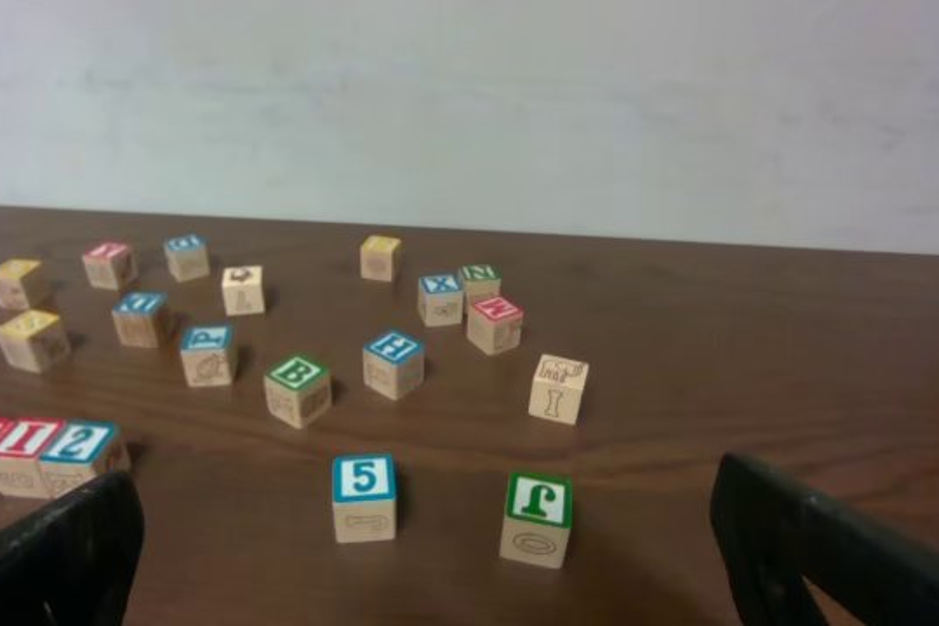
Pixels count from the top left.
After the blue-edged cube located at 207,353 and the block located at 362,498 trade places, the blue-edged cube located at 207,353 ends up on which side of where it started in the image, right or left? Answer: Right.
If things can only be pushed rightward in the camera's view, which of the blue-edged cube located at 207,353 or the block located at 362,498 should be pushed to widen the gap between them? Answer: The block.
